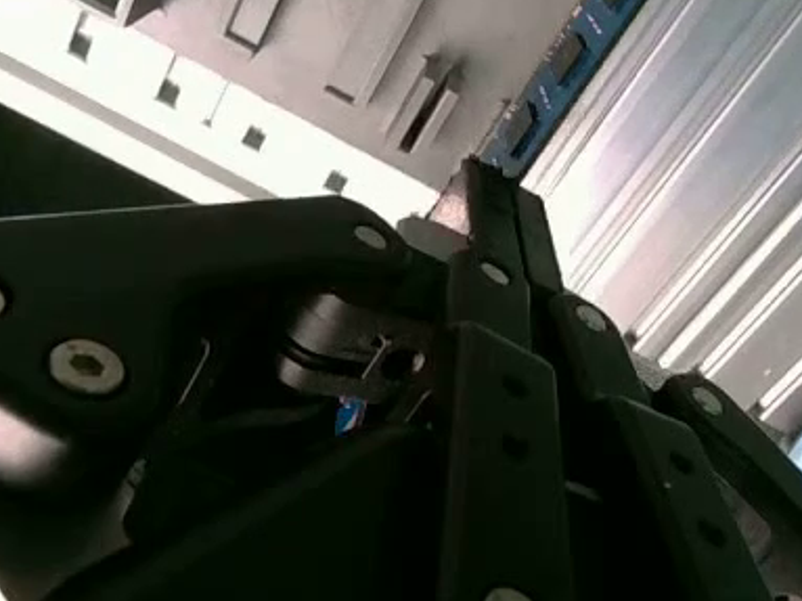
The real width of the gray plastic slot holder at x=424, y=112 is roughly 1.9 centimeters.
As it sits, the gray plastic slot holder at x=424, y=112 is 3.2 centimeters tall.
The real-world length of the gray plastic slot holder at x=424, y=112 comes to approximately 4.0 centimeters.
